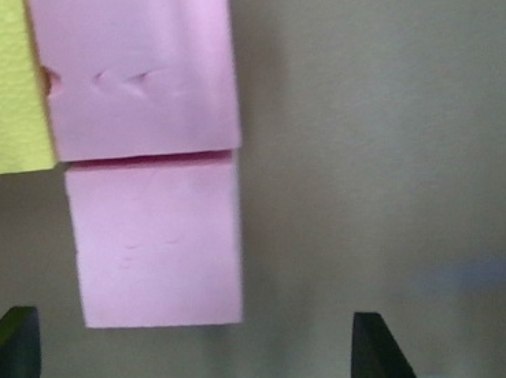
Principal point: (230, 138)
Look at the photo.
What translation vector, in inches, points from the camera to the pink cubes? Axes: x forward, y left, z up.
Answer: 7.3, 1.0, -1.4
